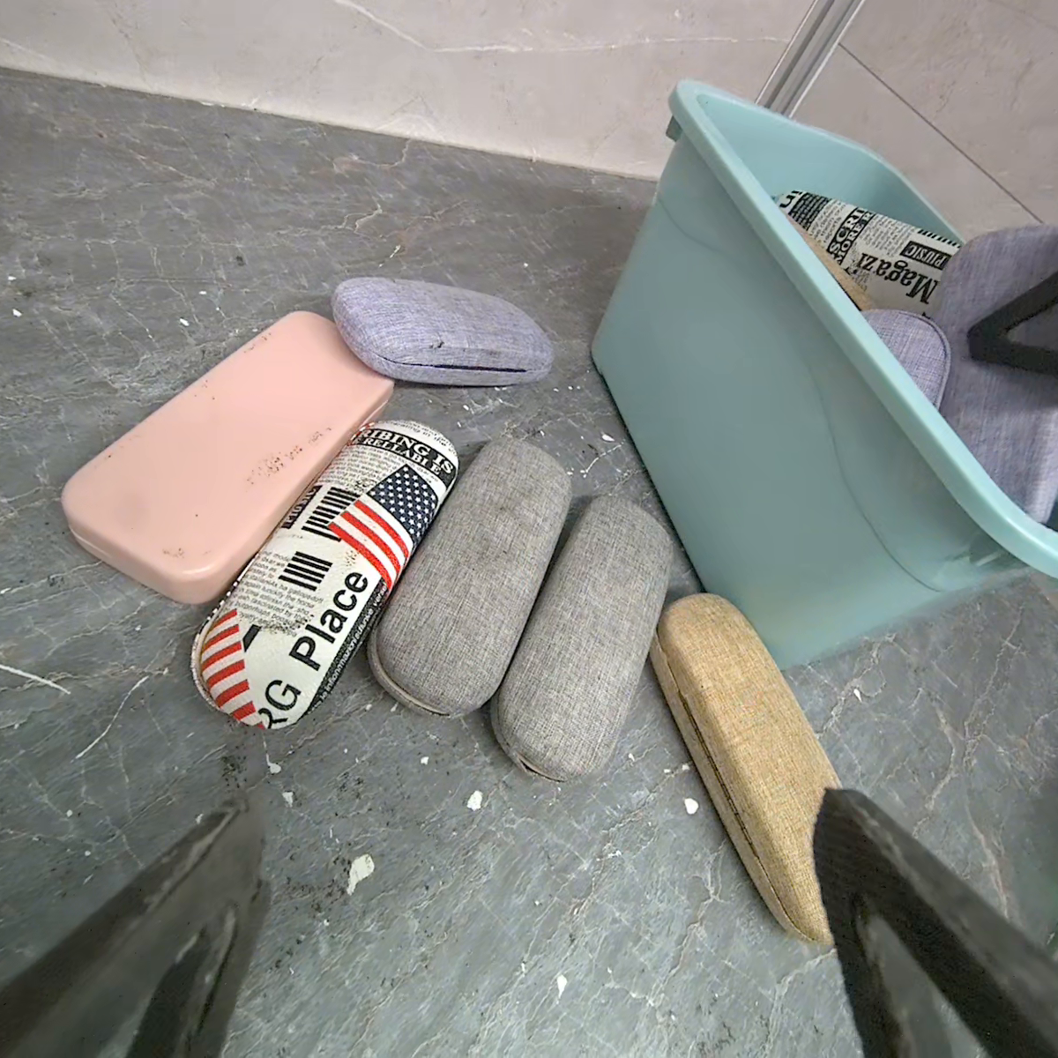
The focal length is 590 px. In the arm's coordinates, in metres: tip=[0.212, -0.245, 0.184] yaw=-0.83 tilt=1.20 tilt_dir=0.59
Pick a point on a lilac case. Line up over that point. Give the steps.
Lilac case: pixel (1018, 441)
Where the gripper would land: (368, 954)
Gap right in the picture ≈ 0.223 m
Gap up in the picture ≈ 0.165 m
Picture right, in the arm's axes = (cos(yaw), sin(yaw)) = (cos(-0.83), sin(-0.83)) = (0.675, -0.738)
Picture up, in the arm's axes = (-sin(yaw), cos(yaw)) = (0.738, 0.675)
Move = gap right × picture right + gap up × picture up = 0.223 × (0.675, -0.738) + 0.165 × (0.738, 0.675) = (0.272, -0.053) m
Target = tip + move = (0.212, -0.245) + (0.272, -0.053) = (0.484, -0.298) m
Length of the move = √(0.272² + (-0.053)²) = 0.277 m
Lined up to begin with (within 0.02 m)? 0.277 ≥ 0.02, so no
